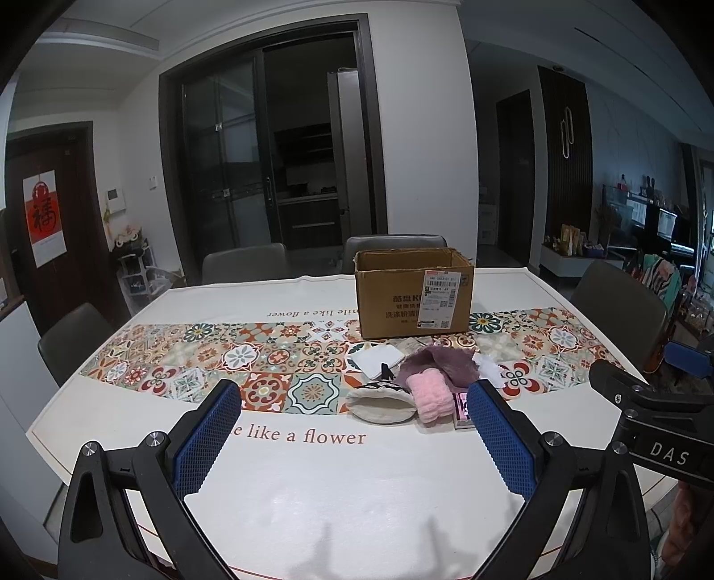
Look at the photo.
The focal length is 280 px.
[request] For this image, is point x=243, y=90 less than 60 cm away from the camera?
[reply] no
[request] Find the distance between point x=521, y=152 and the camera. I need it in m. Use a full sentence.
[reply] Seen from the camera, point x=521, y=152 lies at a depth of 2.36 m.
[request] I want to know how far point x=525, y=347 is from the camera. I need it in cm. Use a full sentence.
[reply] Measured from the camera, point x=525, y=347 is 48 cm away.
